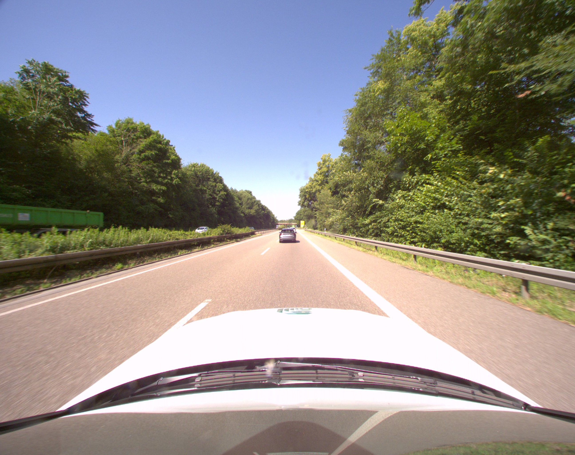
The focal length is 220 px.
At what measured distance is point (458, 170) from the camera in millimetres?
8924

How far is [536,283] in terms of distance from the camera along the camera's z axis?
5.02 meters

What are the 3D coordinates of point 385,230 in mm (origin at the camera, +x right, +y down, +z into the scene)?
(6667, 338, 15325)

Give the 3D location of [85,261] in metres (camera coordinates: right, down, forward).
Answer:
(-6.96, 1.16, 7.25)

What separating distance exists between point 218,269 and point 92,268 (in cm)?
433

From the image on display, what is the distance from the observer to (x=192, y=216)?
51.0 meters

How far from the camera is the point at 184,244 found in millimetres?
14052

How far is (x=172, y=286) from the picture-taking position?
19.3 ft

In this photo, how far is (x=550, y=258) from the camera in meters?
5.47

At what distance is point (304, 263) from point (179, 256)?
24.5 feet

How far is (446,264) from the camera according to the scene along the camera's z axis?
300 inches

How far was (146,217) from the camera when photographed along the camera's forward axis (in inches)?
1380

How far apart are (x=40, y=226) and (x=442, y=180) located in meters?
21.7

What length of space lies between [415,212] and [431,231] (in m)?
2.34

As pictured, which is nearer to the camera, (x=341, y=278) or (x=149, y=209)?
(x=341, y=278)

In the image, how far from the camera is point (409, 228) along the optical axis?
11.5 m

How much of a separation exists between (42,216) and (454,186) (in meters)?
21.5

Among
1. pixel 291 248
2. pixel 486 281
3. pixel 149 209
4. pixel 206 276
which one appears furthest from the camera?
pixel 149 209

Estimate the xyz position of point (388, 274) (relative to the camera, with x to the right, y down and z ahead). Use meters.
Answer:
(3.05, 1.49, 6.75)

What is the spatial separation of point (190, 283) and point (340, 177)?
60.4 feet

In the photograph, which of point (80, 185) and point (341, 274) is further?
point (80, 185)

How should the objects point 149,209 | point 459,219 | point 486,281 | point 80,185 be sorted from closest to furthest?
point 486,281 → point 459,219 → point 80,185 → point 149,209

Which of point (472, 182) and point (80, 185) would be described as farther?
point (80, 185)
